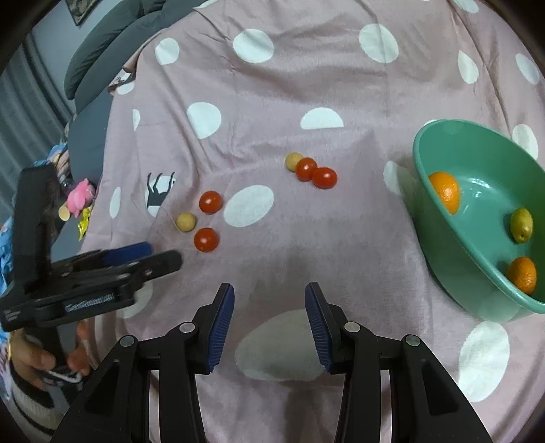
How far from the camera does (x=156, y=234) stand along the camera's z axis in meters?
0.241

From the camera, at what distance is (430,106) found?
231mm

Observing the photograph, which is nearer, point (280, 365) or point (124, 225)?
point (280, 365)

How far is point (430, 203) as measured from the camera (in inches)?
3.98

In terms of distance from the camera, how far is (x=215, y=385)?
125 mm

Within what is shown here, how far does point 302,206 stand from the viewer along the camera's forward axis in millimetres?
233

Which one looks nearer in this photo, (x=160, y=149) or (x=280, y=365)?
(x=280, y=365)

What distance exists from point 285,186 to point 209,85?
0.791 ft

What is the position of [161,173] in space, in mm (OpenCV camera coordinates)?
(-187, -102, 312)

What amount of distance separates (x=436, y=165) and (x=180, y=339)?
25.0 cm

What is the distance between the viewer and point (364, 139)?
0.764 ft

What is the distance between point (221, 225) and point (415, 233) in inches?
8.35

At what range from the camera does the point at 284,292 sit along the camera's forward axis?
17.4 centimetres

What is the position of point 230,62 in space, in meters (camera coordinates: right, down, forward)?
(-0.069, -0.289, 0.262)

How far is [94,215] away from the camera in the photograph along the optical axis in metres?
0.374

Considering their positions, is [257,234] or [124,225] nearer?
[257,234]

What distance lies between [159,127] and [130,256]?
0.832 ft

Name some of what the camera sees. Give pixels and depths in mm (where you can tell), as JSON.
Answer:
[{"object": "lime", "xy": [521, 225]}, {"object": "green bowl", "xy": [443, 245], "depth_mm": 98}]
